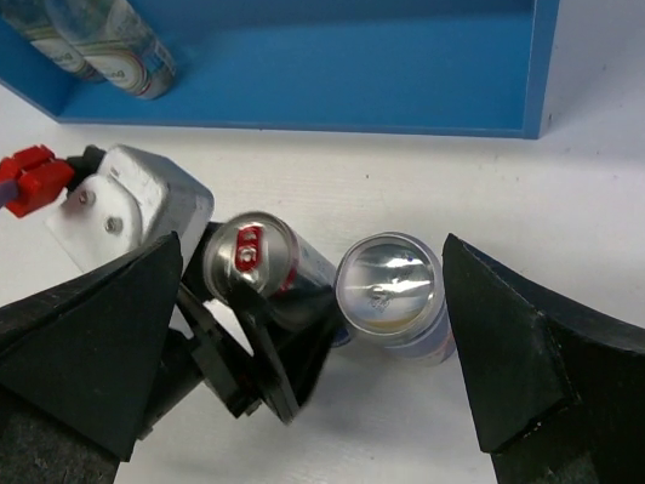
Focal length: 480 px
[request] Need the left-right offset of the can at [256, 250] wrt the fingertips.
[reply] 0.030 meters to the left
[request] Give me the range from the camera to the can at [256, 250].
[reply] approximately 0.238 meters
